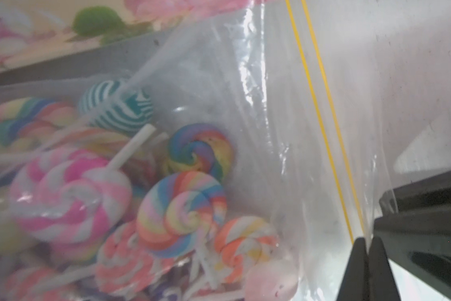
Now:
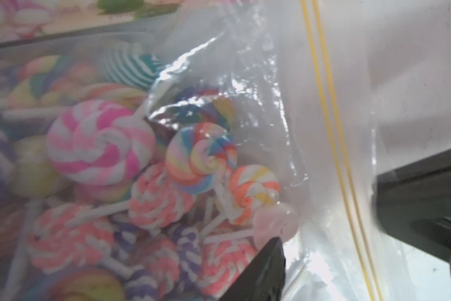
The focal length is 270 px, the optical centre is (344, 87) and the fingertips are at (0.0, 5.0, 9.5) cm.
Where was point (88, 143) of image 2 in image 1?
[53, 198]
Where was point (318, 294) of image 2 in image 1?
out of view
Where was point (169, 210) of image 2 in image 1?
[144, 273]
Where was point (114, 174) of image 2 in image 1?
[81, 233]
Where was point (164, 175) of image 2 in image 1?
[136, 236]
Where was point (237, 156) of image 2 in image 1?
[227, 209]
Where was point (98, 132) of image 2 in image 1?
[65, 186]
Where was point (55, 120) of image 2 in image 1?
[19, 171]
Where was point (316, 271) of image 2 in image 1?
out of view
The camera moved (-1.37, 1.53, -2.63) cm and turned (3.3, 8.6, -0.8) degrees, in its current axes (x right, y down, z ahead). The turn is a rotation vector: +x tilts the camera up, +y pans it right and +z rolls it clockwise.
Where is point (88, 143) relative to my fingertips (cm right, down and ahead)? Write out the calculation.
In image 1: (53, 198)
Lens distortion: small
Without the rotation = (53, 198) rotated by (-3.3, -8.6, 0.8) degrees = (-66, 237)
Disparity in x = -66 - 88 = -154 px
Pixels from centre = -66 - 344 = -410 px
Depth = (focal length * move right - pixels from centre * move ahead) / disparity = (270 * (-1.37) - (-410) * (-2.63)) / (-154) = (-369.9 - 1078.3) / (-154) = -1448.2 / (-154) = 9.4 cm
Right of the camera: about -9.0 cm
Down from the camera: about 1.8 cm
Offset = (right, down, depth) - fingertips = (-9.0, 1.8, 9.4) - (0.0, 5.0, 9.5) = (-9.0, -3.2, -0.1) cm
Between the fingers? no
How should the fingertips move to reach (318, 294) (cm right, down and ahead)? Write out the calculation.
In image 1: out of view, so can't triangulate
Depth: about 13.6 cm
Right of the camera: about -1.3 cm
Down from the camera: about 9.8 cm
Offset = (right, down, depth) - fingertips = (-1.3, 9.8, 13.6) - (0.0, 5.0, 9.5) = (-1.3, 4.8, 4.1) cm
Between the fingers? no
